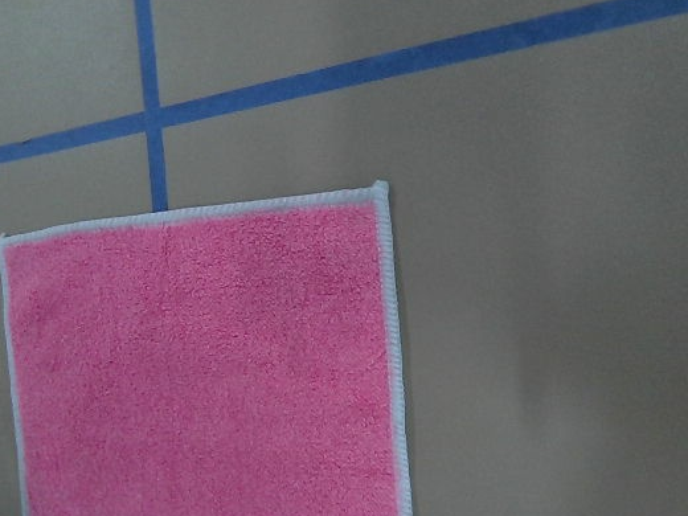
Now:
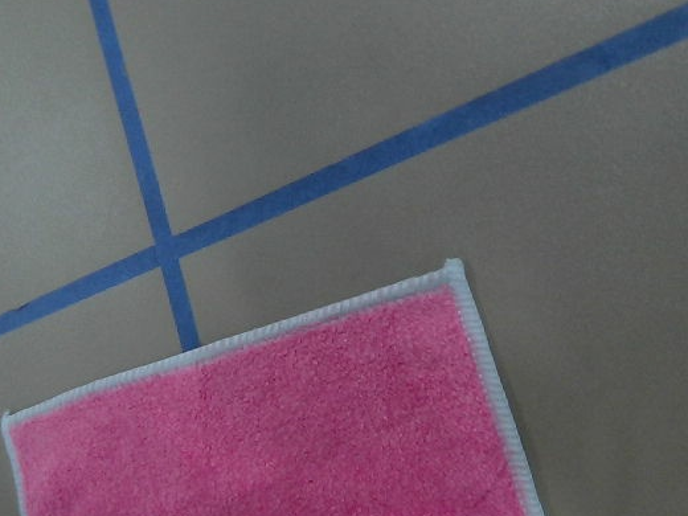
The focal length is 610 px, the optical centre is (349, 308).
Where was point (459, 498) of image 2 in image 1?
[345, 371]
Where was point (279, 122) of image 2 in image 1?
[265, 25]
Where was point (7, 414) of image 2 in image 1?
[3, 236]
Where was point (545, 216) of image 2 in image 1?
[459, 159]
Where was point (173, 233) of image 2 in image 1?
[161, 105]
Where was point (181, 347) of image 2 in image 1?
[153, 207]
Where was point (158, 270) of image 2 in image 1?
[143, 135]
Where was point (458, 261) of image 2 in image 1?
[385, 183]
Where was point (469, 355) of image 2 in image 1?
[375, 261]
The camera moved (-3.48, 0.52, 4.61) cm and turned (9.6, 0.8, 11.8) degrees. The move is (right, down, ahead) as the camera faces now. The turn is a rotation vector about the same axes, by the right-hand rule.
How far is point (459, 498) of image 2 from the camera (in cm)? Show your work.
Same point in image 1: (345, 371)
Lens distortion: small
Without the rotation = (345, 371) rotated by (-9.6, -0.8, -11.8) degrees = (360, 477)
Disparity in x = 360 - 459 = -99 px
Pixels from centre = 360 - 349 = 11 px
Depth = (focal length * move right - pixels from centre * move ahead) / disparity = (610 * (-3.48) - 11 * 4.61) / (-99) = (-2122.8 - 50.71) / (-99) = -2173.51 / (-99) = 22.0 cm
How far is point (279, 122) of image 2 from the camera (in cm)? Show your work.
Same point in image 1: (265, 25)
Lens distortion: small
Without the rotation = (265, 25) rotated by (-9.6, -0.8, -11.8) degrees = (218, 162)
Disparity in x = 218 - 279 = -61 px
Pixels from centre = 218 - 349 = -131 px
Depth = (focal length * move right - pixels from centre * move ahead) / disparity = (610 * (-3.48) - (-131) * 4.61) / (-61) = (-2122.8 - (-603.91)) / (-61) = -1518.89 / (-61) = 24.9 cm
